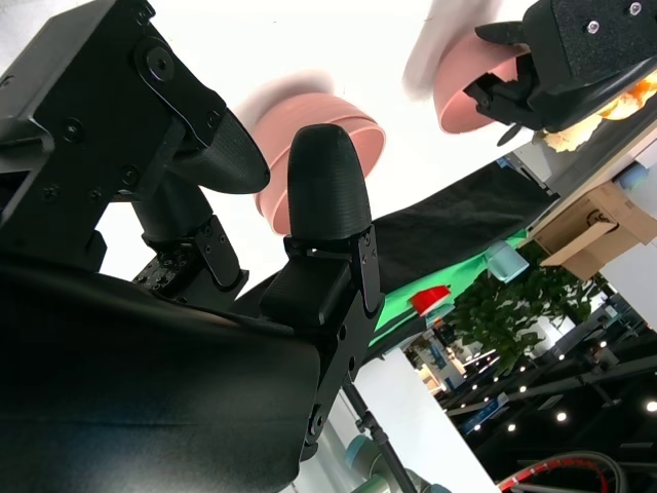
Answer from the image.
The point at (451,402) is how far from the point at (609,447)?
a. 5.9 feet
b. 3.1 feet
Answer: a
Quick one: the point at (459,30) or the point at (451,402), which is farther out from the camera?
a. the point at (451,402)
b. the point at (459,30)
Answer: a
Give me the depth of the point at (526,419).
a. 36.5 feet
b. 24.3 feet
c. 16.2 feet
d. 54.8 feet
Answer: c
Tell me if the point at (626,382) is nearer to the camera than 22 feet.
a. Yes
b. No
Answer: a
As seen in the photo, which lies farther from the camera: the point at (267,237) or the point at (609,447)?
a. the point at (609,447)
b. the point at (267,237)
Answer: a
